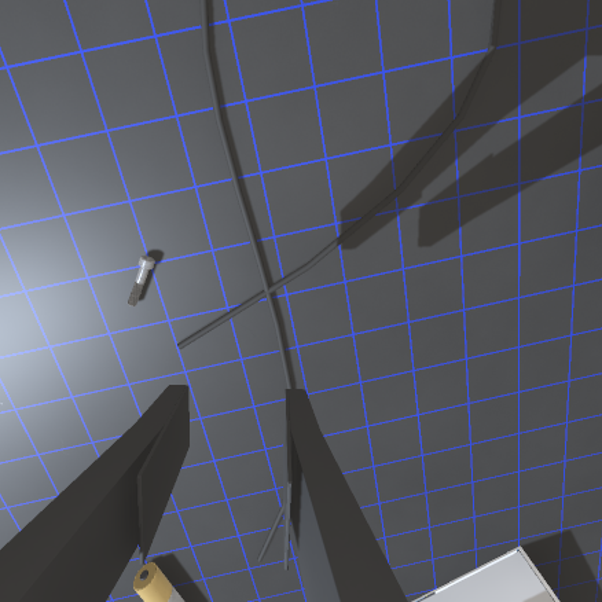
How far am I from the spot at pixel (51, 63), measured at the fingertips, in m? 0.142 m
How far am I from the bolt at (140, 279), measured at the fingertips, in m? 0.083 m
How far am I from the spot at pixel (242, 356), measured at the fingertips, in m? 0.079 m
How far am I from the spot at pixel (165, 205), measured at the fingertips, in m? 0.094 m
